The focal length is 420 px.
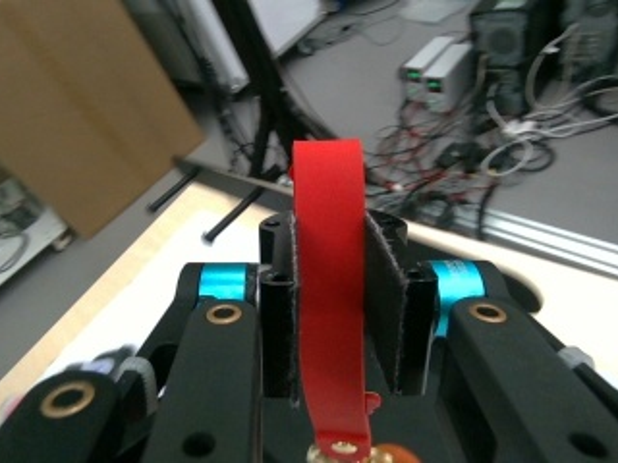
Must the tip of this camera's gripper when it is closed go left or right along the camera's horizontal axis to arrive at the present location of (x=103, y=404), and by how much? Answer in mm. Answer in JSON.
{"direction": "left", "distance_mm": 29}

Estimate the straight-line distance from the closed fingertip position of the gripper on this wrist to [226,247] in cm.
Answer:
40.4

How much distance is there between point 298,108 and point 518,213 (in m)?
0.72

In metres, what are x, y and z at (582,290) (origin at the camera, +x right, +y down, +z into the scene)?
(0.221, 0.048, 0.351)

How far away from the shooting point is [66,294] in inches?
62.55

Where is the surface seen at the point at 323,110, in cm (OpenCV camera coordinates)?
(6.1, -52.8, 184.0)

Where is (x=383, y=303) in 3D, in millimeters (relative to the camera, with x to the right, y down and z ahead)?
(14, 14, 84)

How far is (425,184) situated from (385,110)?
491 mm

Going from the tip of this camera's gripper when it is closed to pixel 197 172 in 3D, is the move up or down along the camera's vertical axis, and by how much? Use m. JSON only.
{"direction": "up", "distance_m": 0.047}

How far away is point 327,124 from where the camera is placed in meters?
1.76

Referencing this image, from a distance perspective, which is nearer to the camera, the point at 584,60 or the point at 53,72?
the point at 584,60

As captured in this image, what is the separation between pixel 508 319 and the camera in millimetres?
69

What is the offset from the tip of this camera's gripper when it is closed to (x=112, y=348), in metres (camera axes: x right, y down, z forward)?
(-0.222, 0.125, 0.345)

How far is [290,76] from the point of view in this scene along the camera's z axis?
2158 mm

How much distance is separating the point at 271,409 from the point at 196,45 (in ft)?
3.44

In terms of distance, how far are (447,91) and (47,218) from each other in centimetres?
176.2

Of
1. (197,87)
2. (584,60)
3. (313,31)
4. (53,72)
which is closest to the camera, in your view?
(584,60)

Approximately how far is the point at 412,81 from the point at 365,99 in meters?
0.26

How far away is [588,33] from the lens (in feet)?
4.20

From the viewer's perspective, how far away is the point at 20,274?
177.7 centimetres

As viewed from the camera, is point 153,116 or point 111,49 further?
point 153,116

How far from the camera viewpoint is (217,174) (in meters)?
0.27

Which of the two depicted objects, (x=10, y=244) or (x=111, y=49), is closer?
(x=111, y=49)

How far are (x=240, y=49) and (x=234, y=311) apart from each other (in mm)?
1268

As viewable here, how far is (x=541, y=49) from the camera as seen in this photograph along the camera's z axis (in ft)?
4.17

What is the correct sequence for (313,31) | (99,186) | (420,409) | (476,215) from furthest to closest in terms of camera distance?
(313,31) → (99,186) → (476,215) → (420,409)

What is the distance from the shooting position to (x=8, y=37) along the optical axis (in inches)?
53.67
